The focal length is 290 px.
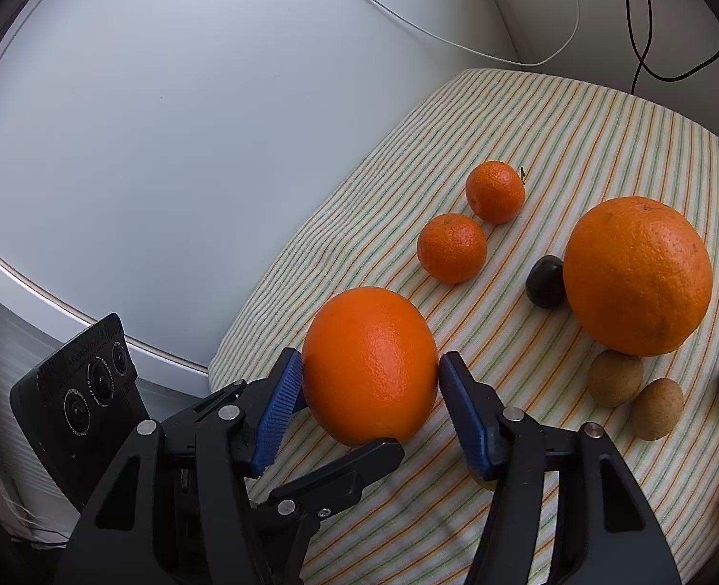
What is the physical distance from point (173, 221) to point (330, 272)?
0.476 ft

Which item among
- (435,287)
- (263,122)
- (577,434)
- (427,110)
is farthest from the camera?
(427,110)

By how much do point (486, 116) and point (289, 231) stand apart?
0.211 metres

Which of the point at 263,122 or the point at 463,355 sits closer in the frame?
the point at 463,355

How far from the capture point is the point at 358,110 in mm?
242

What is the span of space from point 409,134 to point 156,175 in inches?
8.96

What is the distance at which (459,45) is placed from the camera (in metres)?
0.230

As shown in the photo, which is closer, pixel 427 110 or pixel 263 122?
pixel 263 122

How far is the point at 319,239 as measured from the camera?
9.57 inches

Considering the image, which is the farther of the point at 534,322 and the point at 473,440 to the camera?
the point at 534,322

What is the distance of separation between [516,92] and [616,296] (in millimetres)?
227

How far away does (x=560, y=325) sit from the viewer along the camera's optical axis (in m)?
0.115

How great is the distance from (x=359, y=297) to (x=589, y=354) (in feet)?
0.361

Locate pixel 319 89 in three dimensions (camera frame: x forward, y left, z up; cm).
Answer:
(21.3, 3.7, 17.8)

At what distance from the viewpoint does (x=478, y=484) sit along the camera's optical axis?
0.337 ft

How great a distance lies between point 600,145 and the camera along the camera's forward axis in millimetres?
128

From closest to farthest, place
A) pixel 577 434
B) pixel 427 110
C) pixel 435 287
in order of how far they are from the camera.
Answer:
pixel 577 434, pixel 435 287, pixel 427 110

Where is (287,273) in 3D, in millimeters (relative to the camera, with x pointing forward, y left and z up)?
(253, 63, 16)

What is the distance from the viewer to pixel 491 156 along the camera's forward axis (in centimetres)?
17.9

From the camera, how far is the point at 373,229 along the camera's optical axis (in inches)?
8.38

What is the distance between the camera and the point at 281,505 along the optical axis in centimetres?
8.1

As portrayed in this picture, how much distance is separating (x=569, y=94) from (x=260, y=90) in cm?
26.1

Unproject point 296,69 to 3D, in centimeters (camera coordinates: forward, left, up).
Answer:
(19.2, 5.6, 18.8)
